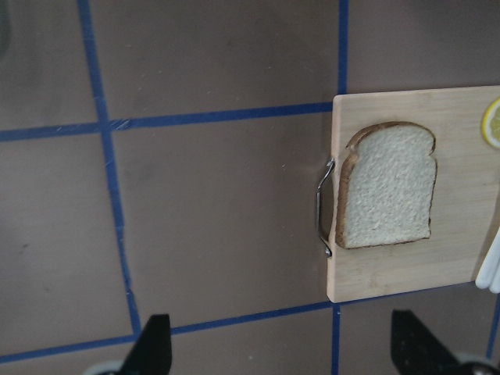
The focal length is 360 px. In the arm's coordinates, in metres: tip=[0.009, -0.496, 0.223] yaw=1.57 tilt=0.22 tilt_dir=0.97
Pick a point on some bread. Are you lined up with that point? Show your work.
Bread: pixel (387, 173)
Where the gripper would land: (222, 192)
Error right in the image ≈ 0.172 m
Error up in the image ≈ 0.015 m
Image right, in the arm's axes = (cos(yaw), sin(yaw)) = (cos(1.57), sin(1.57)) = (0.001, 1.000)
Image up, in the arm's axes = (-sin(yaw), cos(yaw)) = (-1.000, 0.001)
Move = error right · image right + error up · image up = 0.172 · (0.001, 1.000) + 0.015 · (-1.000, 0.001) = (-0.015, 0.172) m
New position = tip + move = (0.009, -0.496) + (-0.015, 0.172) = (-0.006, -0.324) m
Length of the move = √((-0.015)² + 0.172²) = 0.173 m
Lined up (within 0.02 m)? 0.173 ≥ 0.02, so no
